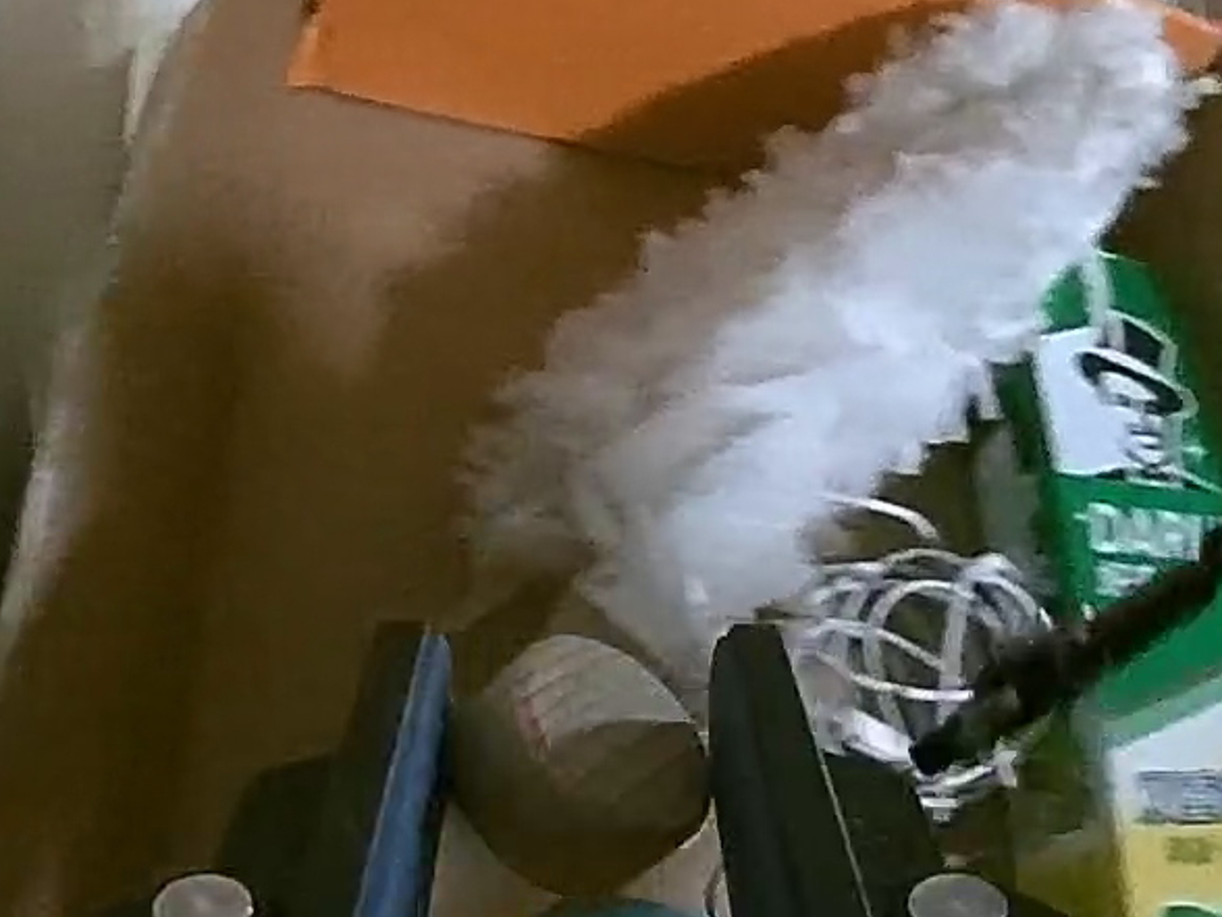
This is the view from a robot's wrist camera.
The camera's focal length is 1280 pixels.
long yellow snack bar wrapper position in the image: Can't see any long yellow snack bar wrapper.
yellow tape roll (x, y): Yellow tape roll not visible.
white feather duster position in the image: (853, 333)
